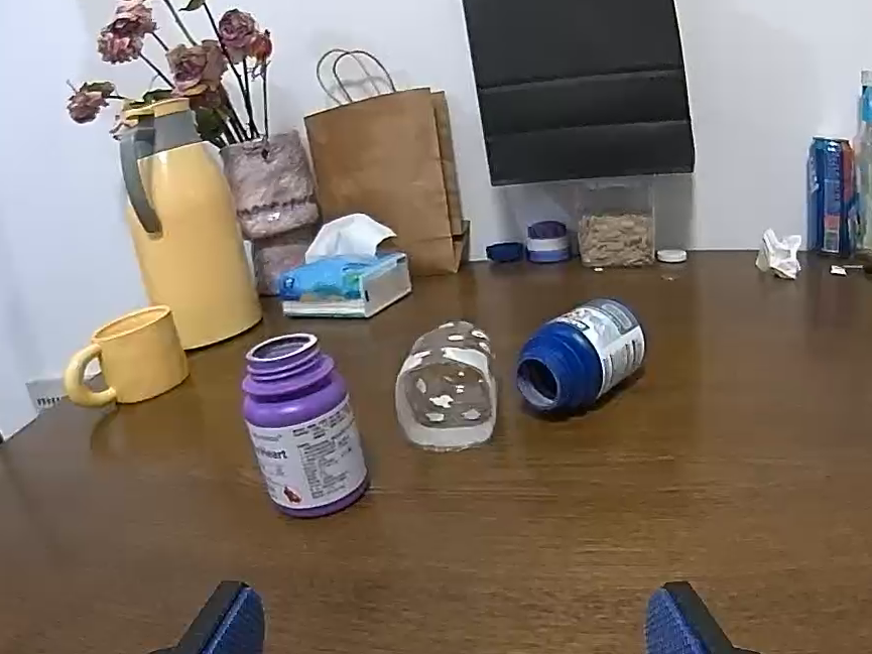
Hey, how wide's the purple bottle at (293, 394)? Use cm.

6.0 cm

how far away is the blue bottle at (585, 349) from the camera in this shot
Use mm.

402 mm

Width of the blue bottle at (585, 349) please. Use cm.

6.1 cm

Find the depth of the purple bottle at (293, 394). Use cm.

33.0 cm

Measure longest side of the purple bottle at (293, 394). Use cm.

10.7 cm

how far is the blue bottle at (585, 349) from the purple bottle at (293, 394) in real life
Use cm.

19.0 cm

